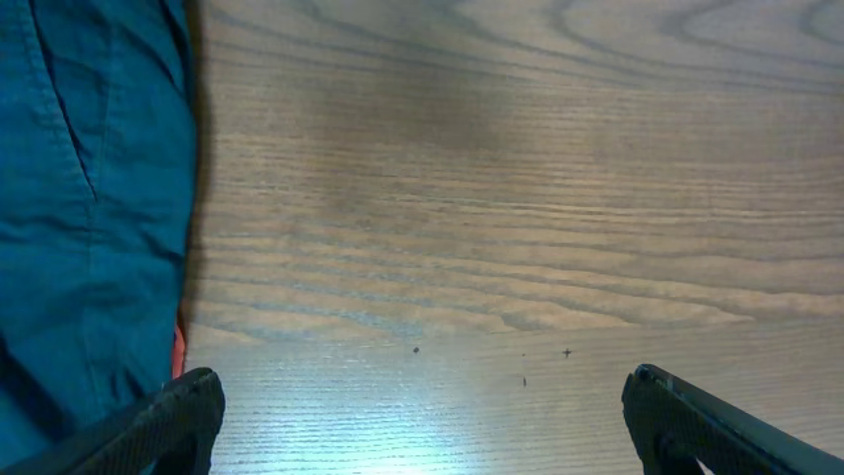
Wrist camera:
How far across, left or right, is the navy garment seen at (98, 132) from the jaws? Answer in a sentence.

The left/right gap between the gripper fingers and the navy garment measures 18.3 centimeters to the left.

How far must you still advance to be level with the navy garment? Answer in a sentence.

Measured along the approach axis, the fingertips are short of the navy garment by 16.8 centimeters.

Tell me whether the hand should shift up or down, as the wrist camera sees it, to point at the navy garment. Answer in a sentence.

Seen from the hand camera, aiming at the navy garment calls for a shift up.

